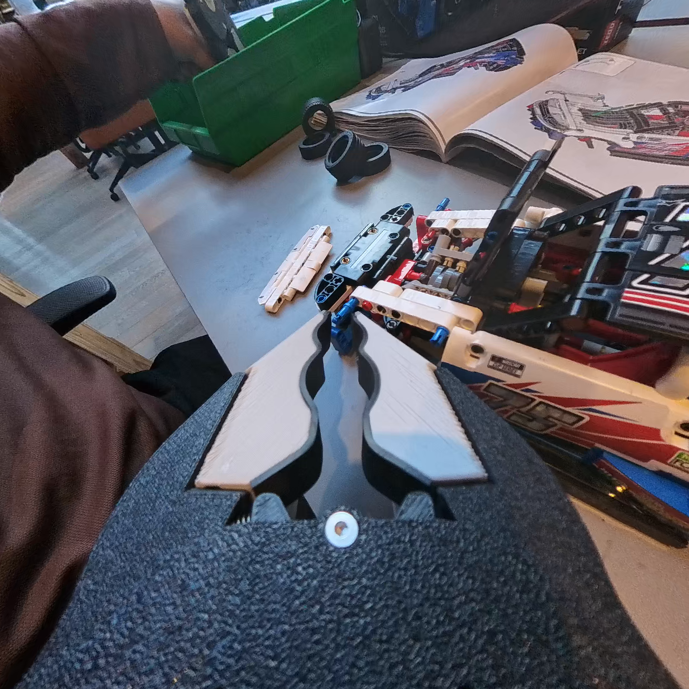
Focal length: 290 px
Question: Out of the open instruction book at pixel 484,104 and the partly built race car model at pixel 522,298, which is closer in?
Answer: partly built race car model

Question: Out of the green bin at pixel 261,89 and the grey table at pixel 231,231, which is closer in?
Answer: grey table

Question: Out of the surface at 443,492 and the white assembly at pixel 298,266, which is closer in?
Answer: surface at 443,492

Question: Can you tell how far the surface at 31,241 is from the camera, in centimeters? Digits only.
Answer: 267.2

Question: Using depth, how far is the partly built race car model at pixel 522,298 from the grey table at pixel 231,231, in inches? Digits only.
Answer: 12.1

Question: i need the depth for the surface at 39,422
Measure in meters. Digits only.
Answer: 0.192

